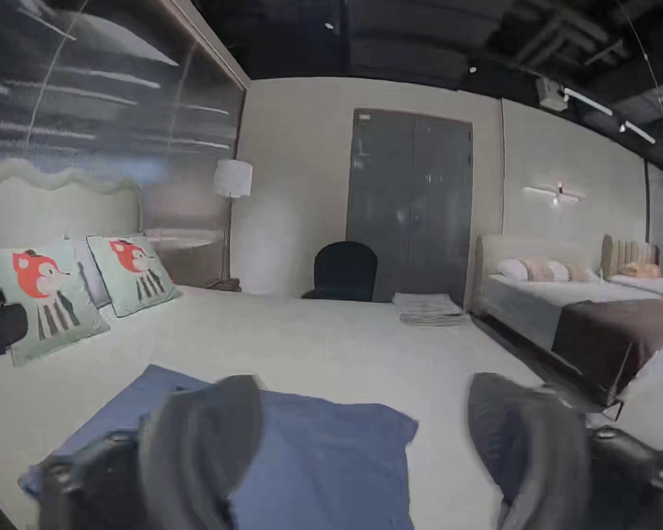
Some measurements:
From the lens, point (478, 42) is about 1.58 m away.
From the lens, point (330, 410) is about 0.46 m away.
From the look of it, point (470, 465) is 0.31 m from the camera.
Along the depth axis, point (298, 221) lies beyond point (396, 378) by 2.25 m.
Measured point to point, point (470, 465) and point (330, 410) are 0.28 m apart.
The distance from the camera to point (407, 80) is 2.54 m.
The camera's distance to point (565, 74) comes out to 2.13 m.
